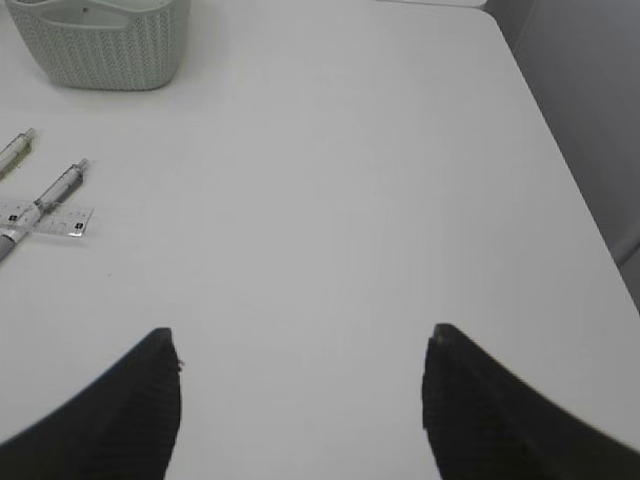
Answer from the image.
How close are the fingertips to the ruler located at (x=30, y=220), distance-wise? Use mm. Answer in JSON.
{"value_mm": 349}

